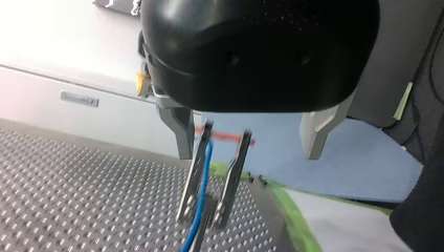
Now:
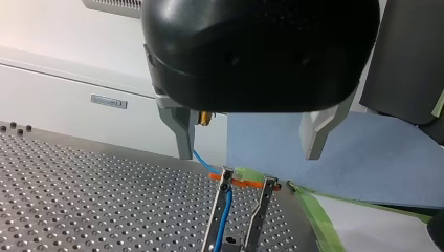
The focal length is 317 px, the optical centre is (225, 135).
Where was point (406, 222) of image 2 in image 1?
[370, 214]
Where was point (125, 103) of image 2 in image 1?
[96, 101]
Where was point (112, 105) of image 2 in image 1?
[83, 103]
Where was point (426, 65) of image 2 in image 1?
[389, 71]
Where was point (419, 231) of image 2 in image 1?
[381, 222]
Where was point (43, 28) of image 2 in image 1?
[12, 24]
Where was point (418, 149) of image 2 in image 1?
[381, 149]
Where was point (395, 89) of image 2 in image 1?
[360, 94]
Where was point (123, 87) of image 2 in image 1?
[94, 85]
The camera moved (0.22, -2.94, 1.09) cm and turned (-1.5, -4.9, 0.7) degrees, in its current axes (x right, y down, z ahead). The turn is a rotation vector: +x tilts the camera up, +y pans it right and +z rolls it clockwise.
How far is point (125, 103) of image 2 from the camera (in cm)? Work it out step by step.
Match in image 1: (96, 101)
Lens distortion: small
Without the rotation = (96, 101) rotated by (1.5, 4.9, -0.7) degrees = (126, 95)
Parallax in y = 95 - 103 = -8 px, too small to triangulate
Depth by eye: about 107.6 cm
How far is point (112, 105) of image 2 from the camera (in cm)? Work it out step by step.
Match in image 1: (83, 103)
Lens distortion: small
Without the rotation = (83, 103) rotated by (1.5, 4.9, -0.7) degrees = (114, 97)
Parallax in y = 97 - 105 = -8 px, too small to triangulate
Depth by eye: about 107.5 cm
